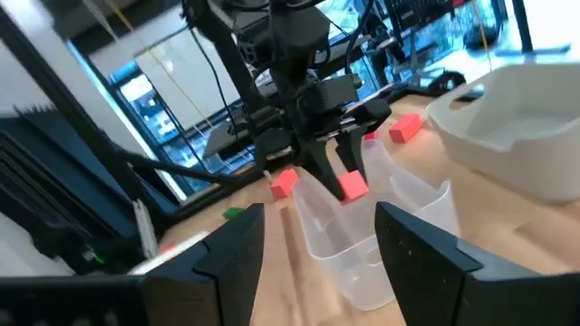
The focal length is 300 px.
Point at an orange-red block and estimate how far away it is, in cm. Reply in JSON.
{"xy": [281, 186], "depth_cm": 58.4}
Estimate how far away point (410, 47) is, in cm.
310.0
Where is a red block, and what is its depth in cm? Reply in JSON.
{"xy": [408, 126], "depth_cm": 54.0}
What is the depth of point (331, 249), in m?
0.385
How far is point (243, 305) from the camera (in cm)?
7.8
